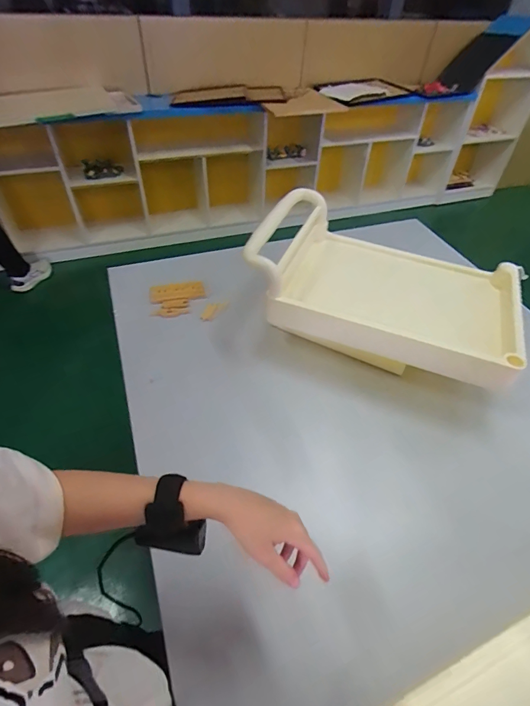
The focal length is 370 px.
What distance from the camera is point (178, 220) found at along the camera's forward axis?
2.643m

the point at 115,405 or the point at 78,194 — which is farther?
the point at 78,194

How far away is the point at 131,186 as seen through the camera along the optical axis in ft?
7.531

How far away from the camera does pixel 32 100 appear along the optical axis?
2.172 metres

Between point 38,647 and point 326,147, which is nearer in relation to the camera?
point 38,647

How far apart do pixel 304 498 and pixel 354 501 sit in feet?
0.282

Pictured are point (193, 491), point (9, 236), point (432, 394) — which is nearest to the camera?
point (193, 491)

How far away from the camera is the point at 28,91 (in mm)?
2067

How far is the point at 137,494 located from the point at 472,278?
2.782ft

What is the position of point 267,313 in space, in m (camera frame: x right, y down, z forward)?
(0.004, -0.081, 0.764)

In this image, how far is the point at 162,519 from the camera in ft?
1.180

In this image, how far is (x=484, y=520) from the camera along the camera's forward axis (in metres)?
0.595

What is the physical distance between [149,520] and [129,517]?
1.9 centimetres

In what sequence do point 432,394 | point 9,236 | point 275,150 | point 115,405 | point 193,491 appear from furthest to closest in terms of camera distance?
point 275,150 > point 9,236 > point 115,405 > point 432,394 > point 193,491

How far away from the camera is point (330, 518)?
2.060 feet

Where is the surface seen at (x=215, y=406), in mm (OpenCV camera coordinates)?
(-105, 113, 782)

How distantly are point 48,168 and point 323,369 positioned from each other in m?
2.109

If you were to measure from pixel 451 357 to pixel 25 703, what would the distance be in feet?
2.211

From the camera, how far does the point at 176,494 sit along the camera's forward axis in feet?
1.179

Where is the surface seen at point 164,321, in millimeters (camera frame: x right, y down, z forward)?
(-238, -75, 877)

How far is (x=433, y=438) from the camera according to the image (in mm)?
678

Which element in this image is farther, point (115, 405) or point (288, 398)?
point (115, 405)

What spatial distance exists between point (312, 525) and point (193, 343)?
0.452 metres
